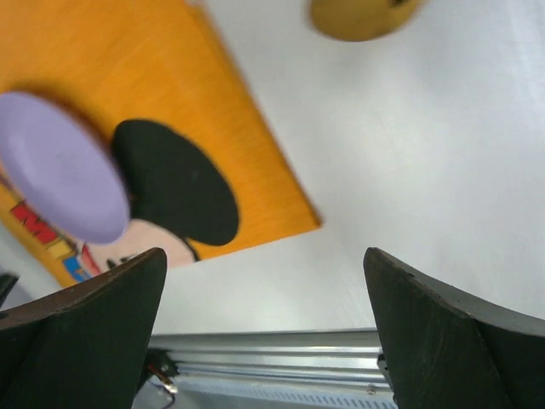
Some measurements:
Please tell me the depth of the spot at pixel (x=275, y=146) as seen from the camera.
Somewhere near 0.281 metres.

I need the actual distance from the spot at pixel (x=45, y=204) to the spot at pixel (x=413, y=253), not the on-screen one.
I get 0.462 metres.

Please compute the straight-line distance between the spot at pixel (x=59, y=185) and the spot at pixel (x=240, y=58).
0.326 metres

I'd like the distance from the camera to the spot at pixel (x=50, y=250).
I'd estimate 0.563 metres.

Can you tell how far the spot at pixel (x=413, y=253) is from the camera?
That's 0.287 metres.

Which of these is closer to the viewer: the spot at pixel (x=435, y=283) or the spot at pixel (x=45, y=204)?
The spot at pixel (x=435, y=283) is in front.

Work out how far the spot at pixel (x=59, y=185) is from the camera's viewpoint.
It's about 0.435 metres away.

